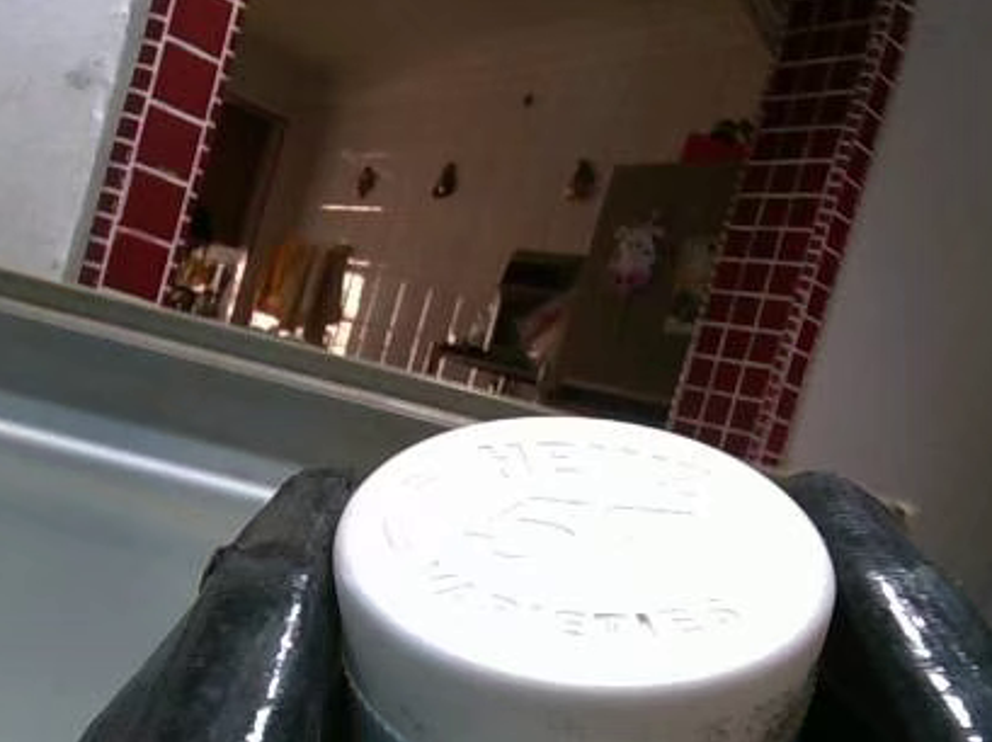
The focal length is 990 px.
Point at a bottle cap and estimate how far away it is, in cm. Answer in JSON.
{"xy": [583, 600], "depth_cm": 6.7}
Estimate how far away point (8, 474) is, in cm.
25.1
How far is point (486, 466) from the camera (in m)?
0.084
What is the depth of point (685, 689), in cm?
6.1
